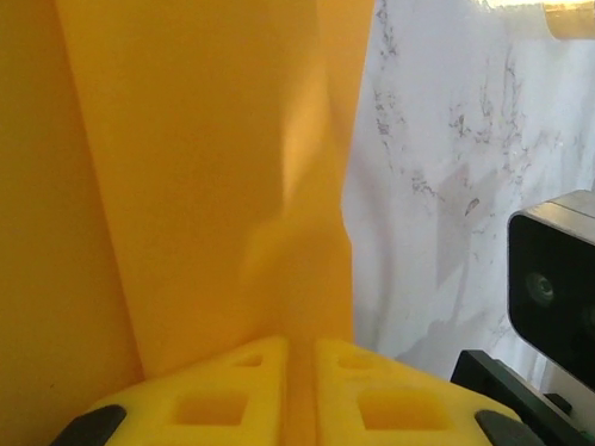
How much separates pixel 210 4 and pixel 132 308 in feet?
0.145

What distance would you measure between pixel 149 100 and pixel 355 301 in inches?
3.31

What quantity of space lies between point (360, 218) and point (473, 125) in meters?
0.077

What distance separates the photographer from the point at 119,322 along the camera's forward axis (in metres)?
0.066

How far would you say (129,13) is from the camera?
0.185ft

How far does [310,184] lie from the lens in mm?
88

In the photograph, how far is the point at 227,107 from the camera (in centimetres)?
7.0

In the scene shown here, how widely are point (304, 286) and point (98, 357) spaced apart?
0.134 ft

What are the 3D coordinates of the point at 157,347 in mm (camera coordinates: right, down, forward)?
(-21, 19, 71)

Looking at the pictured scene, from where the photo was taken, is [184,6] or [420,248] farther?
[420,248]

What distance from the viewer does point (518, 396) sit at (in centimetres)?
14.3

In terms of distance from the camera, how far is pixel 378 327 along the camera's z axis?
14.4cm

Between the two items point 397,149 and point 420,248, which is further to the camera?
point 420,248

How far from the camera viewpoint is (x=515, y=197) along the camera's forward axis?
0.803ft

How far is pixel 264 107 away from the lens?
0.076m

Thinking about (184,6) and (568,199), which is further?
(568,199)

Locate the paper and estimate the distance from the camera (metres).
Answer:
(192,147), 0.067 metres

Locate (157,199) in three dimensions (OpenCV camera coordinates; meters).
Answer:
(-0.020, -0.003, 0.065)
